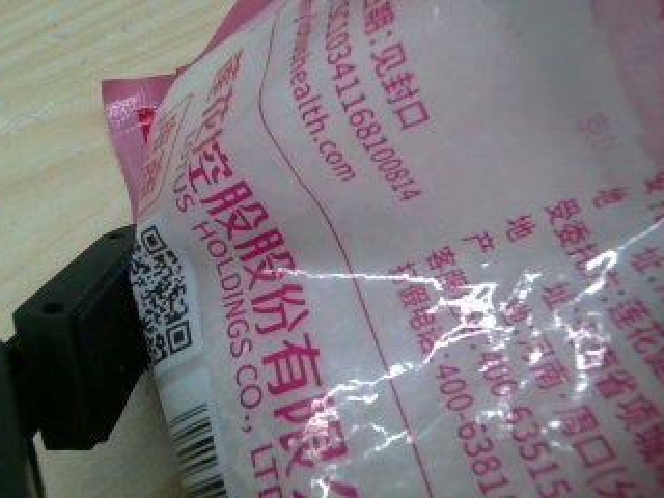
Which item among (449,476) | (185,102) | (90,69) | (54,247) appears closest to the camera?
(449,476)

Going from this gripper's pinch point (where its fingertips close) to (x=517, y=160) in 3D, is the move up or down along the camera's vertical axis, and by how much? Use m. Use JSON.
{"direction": "up", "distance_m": 0.019}

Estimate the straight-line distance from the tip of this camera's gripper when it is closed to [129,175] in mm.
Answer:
63

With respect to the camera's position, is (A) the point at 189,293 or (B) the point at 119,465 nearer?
(A) the point at 189,293

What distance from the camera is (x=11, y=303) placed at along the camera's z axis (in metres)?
0.10

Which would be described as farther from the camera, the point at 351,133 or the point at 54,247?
the point at 54,247

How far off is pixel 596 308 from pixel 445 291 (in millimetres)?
19

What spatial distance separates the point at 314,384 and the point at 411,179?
30 mm

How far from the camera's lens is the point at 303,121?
2.46 inches

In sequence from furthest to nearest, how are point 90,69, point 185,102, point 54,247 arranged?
point 90,69
point 54,247
point 185,102

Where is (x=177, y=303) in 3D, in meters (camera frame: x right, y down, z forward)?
(-0.023, 0.008, 0.067)

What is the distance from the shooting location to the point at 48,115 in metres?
0.12

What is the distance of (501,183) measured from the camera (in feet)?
0.20

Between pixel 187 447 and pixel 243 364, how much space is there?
0.01 meters

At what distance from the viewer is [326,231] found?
2.49 inches

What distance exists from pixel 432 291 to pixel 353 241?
0.01 metres

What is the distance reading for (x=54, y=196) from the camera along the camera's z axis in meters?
0.11

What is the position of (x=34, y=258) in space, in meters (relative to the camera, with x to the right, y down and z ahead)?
(-0.072, 0.002, 0.105)

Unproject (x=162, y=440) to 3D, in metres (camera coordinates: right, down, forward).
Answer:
(-0.035, 0.039, 0.090)

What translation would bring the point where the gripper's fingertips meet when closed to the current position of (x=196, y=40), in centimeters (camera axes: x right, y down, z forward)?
(-4.7, -7.3, 2.5)

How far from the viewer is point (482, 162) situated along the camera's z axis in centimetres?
6.1

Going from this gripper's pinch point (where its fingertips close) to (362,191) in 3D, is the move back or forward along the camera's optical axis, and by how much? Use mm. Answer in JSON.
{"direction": "back", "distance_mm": 52}

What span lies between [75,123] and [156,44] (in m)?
0.04

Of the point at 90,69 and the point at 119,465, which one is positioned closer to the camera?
the point at 119,465

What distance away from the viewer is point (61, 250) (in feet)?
0.35

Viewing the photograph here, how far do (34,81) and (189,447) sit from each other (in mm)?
123

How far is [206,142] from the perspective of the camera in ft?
0.22
